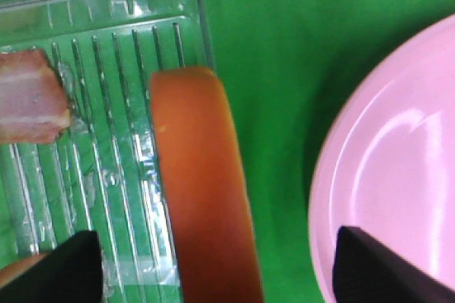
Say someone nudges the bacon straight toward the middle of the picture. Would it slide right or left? right
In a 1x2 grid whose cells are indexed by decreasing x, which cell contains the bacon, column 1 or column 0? column 1
